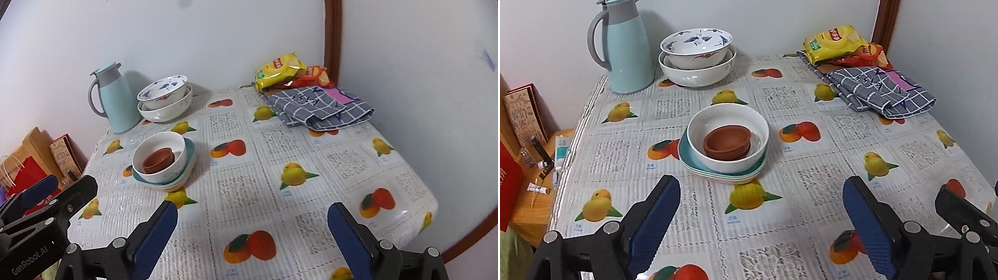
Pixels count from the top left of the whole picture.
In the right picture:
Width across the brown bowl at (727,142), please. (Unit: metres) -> Around 0.072m across.
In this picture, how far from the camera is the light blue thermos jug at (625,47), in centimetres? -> The camera is 46.5cm from the light blue thermos jug at (625,47).
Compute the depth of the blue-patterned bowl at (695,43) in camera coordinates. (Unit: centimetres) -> Somewhere near 62.2cm.
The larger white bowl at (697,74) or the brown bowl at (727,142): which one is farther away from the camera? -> The larger white bowl is the more distant one.
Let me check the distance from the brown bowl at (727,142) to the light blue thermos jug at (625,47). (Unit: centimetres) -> That's roughly 34.4cm.
